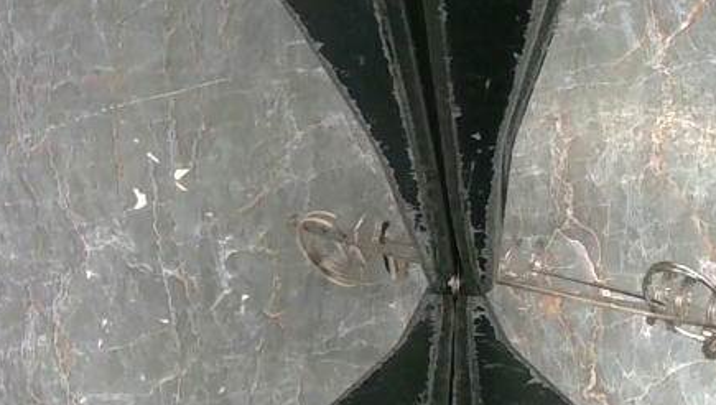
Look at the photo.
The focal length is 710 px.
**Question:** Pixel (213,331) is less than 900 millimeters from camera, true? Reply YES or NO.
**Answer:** YES

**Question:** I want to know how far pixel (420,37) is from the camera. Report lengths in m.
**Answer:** 0.093 meters

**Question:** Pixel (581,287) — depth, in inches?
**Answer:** 13.1 inches

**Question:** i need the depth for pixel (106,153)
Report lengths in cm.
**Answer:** 39.3 centimeters

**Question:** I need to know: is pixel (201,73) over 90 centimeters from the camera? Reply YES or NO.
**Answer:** NO

